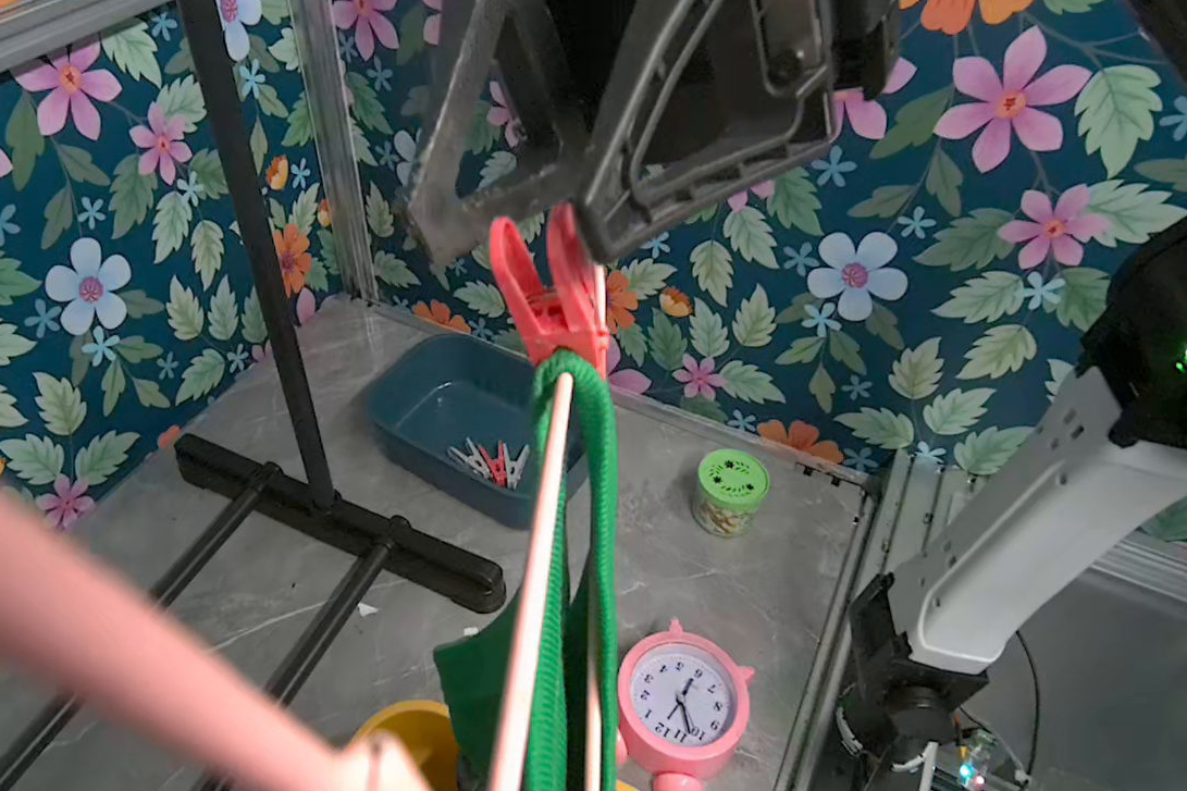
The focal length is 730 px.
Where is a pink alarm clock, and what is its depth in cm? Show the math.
Position in the image: (684, 707)
Edges: (637, 763), (719, 647)
Apparent size = √((719 − 637)² + (763 − 647)²) = 142 px
Real size ≈ 11.6 cm
Distance from the camera = focal length × real size / apparent size = 730 × 11.6 / 142 = 59.6 cm
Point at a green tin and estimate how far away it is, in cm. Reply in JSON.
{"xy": [730, 486], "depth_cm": 71.2}
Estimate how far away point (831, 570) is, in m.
0.72
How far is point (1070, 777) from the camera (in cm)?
57.4
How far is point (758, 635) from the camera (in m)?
0.67
